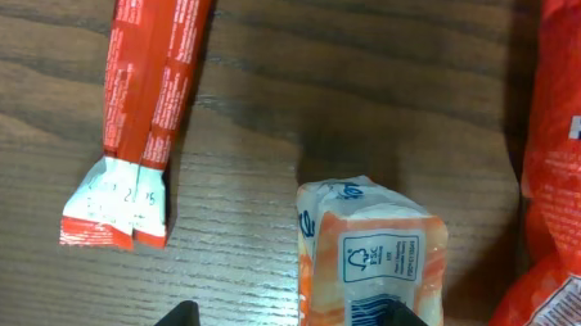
depth order the spot at pixel column 579, row 253 vs the spot at pixel column 534, row 239 - farther ... The spot at pixel column 534, row 239.
the spot at pixel column 444, row 5 camera depth ... 13 cm.
camera depth of the spot at pixel column 517, row 159 ... 14 cm.
direct distance the spot at pixel column 579, row 253–the spot at pixel column 463, row 90 ... 6 cm.
